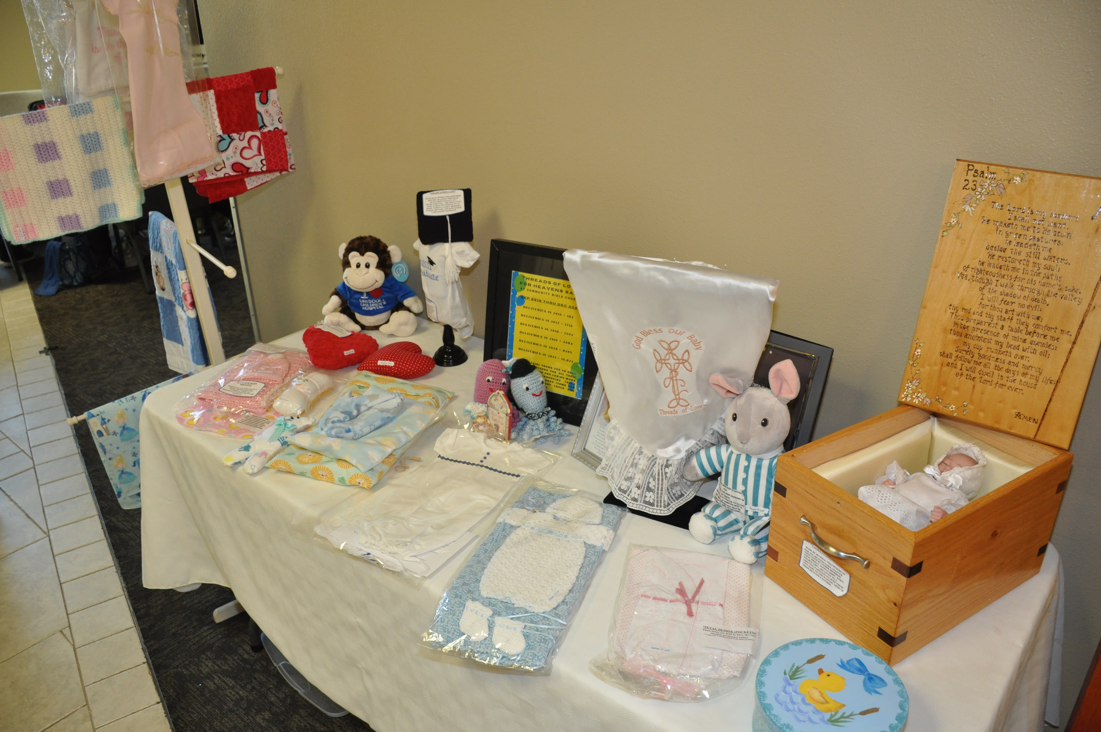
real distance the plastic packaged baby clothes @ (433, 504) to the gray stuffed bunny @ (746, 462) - 0.48 m
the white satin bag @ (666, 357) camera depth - 1.18 m
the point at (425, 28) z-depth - 1.63 m
